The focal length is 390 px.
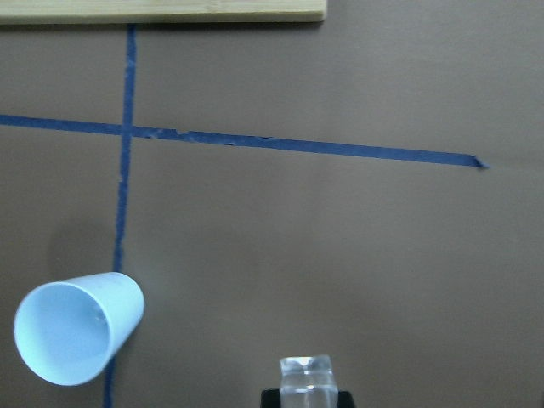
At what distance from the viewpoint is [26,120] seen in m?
0.375

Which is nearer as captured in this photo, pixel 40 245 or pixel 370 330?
pixel 370 330

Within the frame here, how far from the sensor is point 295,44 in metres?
0.345

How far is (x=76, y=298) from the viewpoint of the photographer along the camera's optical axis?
35.4 centimetres

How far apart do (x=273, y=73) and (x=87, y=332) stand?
0.938 ft

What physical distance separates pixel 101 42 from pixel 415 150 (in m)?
0.301

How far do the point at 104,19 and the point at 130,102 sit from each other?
2.97 inches

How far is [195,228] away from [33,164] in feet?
0.558

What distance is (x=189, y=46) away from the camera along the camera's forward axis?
13.97 inches

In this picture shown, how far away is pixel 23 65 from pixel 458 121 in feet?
1.317

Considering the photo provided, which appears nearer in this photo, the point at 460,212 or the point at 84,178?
the point at 460,212

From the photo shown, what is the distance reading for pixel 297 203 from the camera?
0.351 m

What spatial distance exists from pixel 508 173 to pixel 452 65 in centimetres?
10.3

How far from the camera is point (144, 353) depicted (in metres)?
0.372

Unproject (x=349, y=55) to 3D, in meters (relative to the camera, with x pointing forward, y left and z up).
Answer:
(0.340, -0.066, 0.127)

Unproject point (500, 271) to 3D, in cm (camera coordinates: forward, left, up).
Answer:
(33.5, -19.4, -5.9)

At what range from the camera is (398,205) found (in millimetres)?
342

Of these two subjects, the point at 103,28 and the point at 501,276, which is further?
the point at 103,28

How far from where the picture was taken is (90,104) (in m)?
0.367

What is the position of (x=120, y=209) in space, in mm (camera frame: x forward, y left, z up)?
(369, 143, -6)

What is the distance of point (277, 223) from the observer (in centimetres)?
35.4
